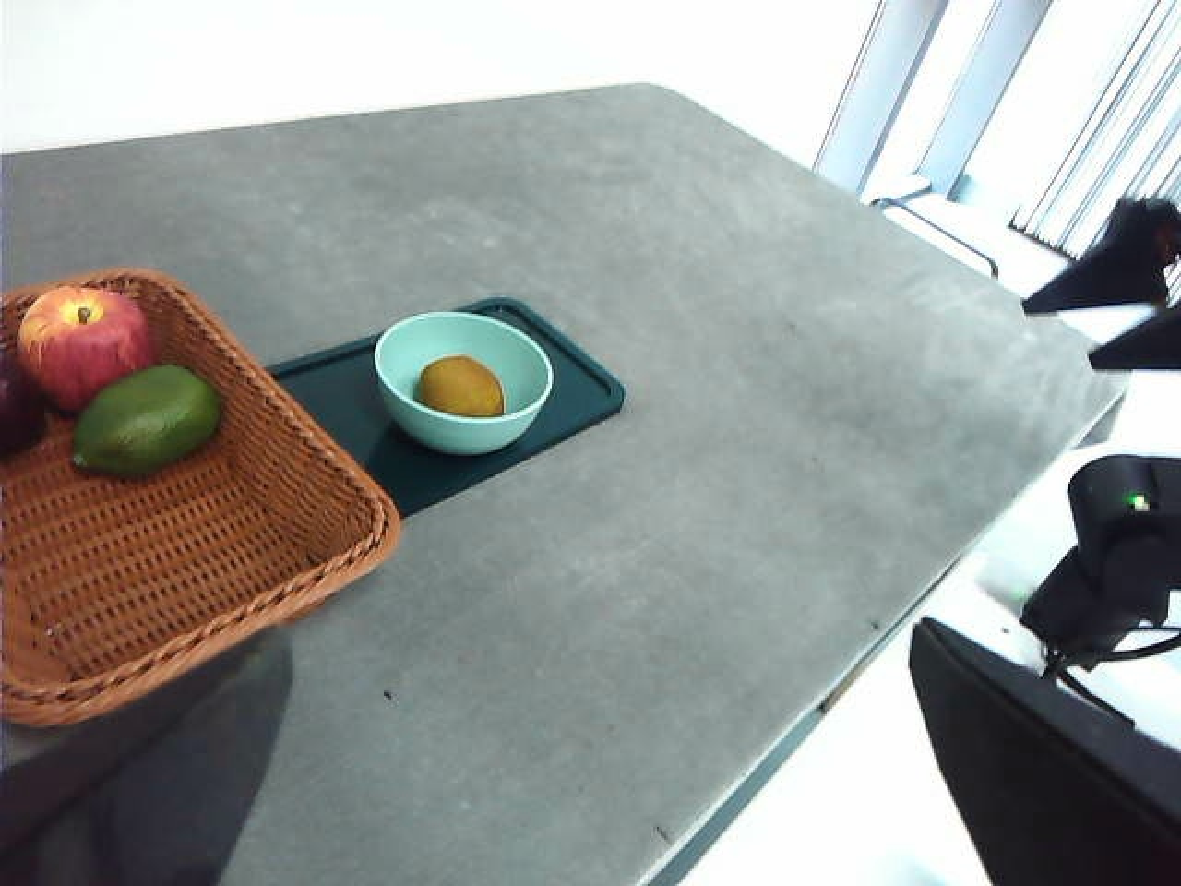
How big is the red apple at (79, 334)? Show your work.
Actual size ≈ 6.8 cm
Endpoints: (49, 288), (110, 383)
Size in the image = √((110 - 49)² + (383 - 288)²) = 113 px
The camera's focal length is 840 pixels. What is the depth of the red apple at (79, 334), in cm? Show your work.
Distance from the camera = focal length × actual size / size in the image = 840 × 6.8 / 113 = 50.5 cm
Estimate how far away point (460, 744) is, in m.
0.432
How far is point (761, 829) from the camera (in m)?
0.438
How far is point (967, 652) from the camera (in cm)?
10.8
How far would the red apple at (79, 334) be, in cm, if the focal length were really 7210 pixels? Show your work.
Distance from the camera = focal length × actual size / size in the image = 7210 × 6.8 / 113 = 433.9 cm
